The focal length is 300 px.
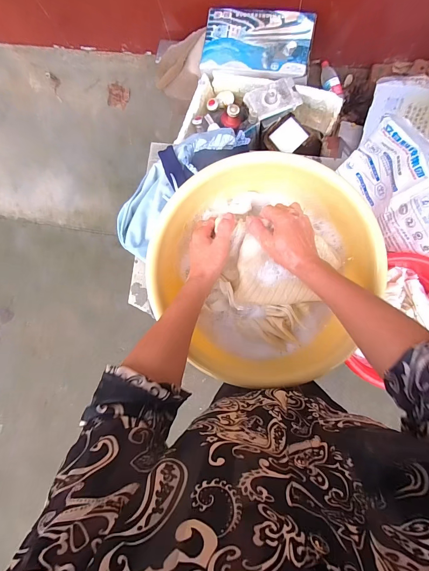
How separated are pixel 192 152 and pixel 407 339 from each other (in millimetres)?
824

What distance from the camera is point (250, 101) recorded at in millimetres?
1150

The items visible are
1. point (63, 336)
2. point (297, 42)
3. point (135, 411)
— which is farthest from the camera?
point (63, 336)

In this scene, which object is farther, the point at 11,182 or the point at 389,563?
the point at 11,182

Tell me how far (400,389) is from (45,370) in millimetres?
1580

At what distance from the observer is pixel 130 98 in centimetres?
161.2

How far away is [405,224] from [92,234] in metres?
1.37

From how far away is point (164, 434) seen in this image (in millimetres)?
370

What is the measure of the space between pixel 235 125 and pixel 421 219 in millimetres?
824

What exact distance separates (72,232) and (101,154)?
44.8 cm

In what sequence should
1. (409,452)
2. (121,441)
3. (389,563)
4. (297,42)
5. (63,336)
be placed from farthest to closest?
(63,336) → (297,42) → (121,441) → (409,452) → (389,563)

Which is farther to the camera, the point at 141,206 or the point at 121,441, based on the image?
the point at 141,206

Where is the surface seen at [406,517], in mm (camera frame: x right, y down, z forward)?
(128, 155, 204)

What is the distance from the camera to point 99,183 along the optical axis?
154.7cm

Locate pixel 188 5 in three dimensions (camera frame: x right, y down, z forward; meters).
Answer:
(-0.120, -1.315, 1.378)

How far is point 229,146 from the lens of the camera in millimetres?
926

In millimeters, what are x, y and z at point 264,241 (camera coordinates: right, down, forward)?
(80, -71, 479)

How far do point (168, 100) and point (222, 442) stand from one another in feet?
5.70

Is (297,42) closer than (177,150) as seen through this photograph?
No

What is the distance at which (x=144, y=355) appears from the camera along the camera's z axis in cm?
38.9

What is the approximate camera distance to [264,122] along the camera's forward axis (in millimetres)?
1154

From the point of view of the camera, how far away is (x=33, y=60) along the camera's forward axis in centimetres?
169.0

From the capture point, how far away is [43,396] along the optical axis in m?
1.47
